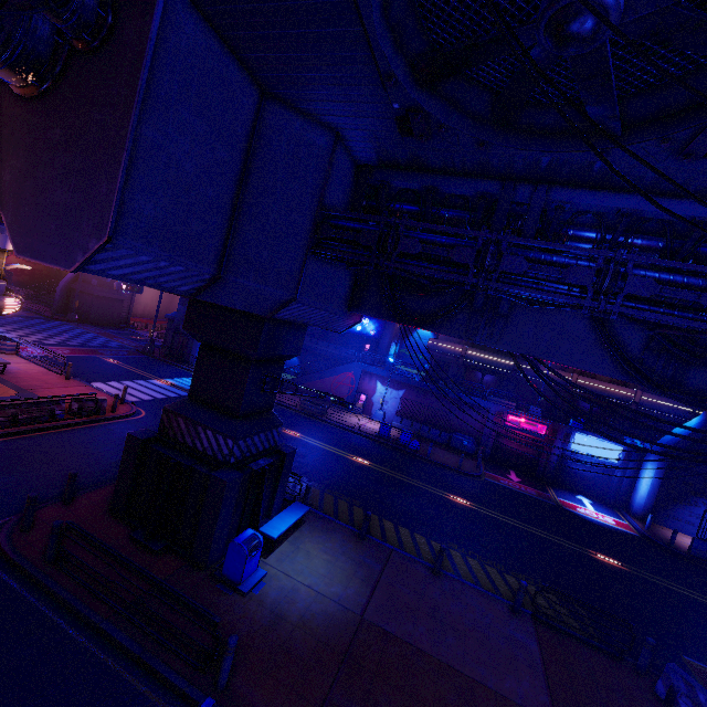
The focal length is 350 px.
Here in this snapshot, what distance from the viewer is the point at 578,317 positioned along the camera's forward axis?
1098 cm

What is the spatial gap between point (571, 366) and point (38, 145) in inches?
564

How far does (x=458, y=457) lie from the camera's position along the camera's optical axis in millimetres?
28156

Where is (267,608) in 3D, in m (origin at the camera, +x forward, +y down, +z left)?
(9.37, 6.75, 2.27)

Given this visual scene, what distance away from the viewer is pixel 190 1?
644 cm

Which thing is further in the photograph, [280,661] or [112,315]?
[112,315]

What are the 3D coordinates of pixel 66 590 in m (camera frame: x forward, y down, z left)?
(8.35, 5.60, 6.77)

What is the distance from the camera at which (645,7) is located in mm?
3594

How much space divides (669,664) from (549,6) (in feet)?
51.3

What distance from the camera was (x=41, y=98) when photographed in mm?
6875

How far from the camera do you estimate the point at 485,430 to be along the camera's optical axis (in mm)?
30375

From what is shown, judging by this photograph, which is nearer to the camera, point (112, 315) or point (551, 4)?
point (551, 4)

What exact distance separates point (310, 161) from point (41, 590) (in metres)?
12.4

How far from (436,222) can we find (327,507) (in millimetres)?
12414

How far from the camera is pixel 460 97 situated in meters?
5.93

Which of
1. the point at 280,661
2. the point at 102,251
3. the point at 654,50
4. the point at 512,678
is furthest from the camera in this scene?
the point at 512,678

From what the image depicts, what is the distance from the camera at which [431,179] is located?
404 inches

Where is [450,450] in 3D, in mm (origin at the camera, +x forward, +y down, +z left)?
(29734, 8130, -8130)

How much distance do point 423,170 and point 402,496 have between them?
15.5 meters

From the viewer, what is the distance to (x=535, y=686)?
918 centimetres

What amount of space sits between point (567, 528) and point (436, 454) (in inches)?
371

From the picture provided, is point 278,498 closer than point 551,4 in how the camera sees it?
No

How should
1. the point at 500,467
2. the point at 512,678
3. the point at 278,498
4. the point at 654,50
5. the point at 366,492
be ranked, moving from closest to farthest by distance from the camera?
1. the point at 654,50
2. the point at 512,678
3. the point at 278,498
4. the point at 366,492
5. the point at 500,467
